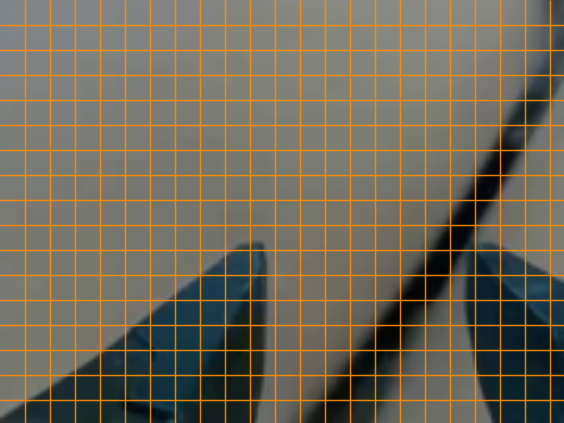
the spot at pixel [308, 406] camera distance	13.6 cm.
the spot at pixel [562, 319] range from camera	7.6 cm.
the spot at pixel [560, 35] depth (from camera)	12.6 cm.
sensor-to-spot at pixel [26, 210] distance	13.0 cm.
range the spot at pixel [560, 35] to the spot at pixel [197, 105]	6.9 cm.
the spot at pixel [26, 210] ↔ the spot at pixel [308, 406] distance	6.5 cm.
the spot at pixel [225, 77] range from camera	12.6 cm.
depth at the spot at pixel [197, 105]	12.7 cm.
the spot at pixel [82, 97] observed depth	12.6 cm.
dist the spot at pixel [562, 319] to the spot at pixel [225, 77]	7.5 cm.
